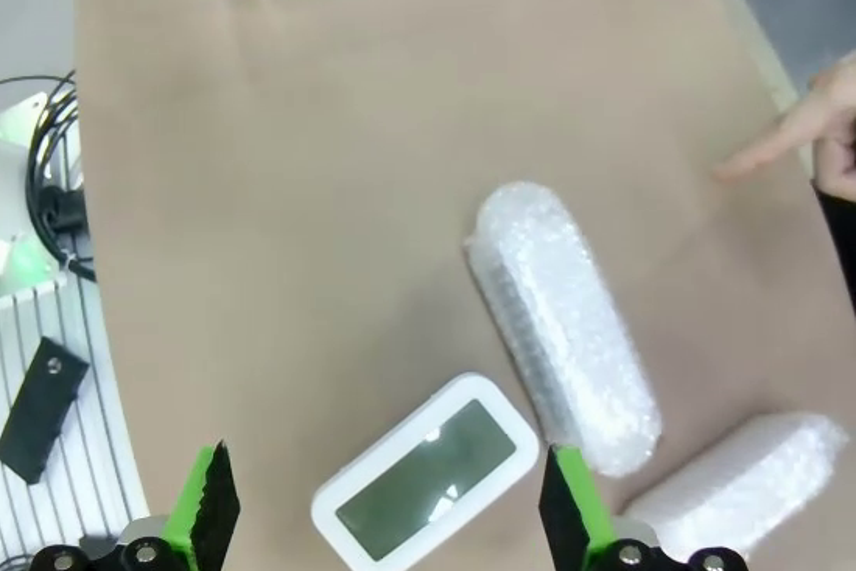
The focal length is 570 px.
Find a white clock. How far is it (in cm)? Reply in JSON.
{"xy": [453, 456], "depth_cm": 31.8}
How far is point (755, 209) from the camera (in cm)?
37.5
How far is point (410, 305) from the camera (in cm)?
38.0
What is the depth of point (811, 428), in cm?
27.4
